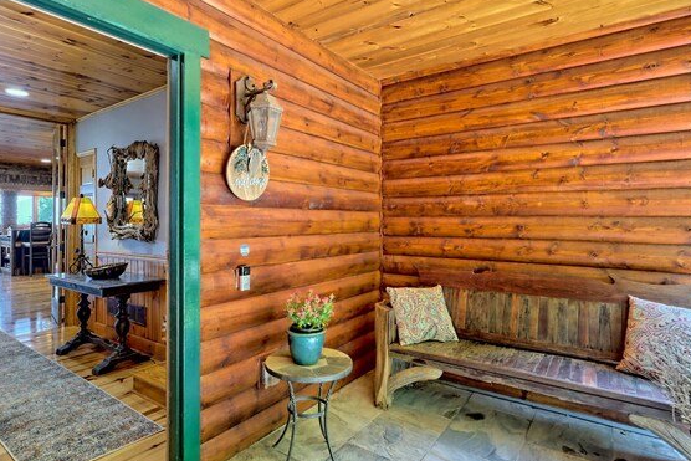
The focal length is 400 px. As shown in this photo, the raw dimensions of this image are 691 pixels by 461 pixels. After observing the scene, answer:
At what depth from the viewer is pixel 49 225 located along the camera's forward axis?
9.19 meters

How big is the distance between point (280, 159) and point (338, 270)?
1078 millimetres

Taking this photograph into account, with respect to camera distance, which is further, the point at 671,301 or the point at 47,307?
the point at 47,307

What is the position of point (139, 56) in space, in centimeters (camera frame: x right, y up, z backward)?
(-167, 141, -314)

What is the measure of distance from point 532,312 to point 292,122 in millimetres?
2215

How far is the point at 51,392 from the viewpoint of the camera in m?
3.06

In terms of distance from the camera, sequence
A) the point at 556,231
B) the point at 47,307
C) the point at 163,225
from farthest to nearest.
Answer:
the point at 47,307
the point at 163,225
the point at 556,231

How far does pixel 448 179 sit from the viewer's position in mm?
3493

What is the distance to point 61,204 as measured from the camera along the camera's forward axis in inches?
196

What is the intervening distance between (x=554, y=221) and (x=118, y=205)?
166 inches

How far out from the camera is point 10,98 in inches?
164

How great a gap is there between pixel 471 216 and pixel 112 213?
374cm

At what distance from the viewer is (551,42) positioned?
301 cm

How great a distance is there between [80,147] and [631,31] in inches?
226

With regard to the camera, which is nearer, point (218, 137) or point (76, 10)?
point (76, 10)

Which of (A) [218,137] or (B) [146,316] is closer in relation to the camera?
(A) [218,137]

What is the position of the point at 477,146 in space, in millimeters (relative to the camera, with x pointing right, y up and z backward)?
(1097, 705, -3353)

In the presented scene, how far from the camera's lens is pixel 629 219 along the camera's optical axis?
9.27ft

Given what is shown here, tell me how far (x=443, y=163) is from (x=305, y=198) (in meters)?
1.37

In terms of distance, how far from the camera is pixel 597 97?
114 inches

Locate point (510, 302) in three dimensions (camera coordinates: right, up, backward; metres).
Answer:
(1.24, -0.55, -3.07)

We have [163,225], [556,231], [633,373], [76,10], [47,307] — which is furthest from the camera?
[47,307]

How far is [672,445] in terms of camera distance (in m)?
2.14
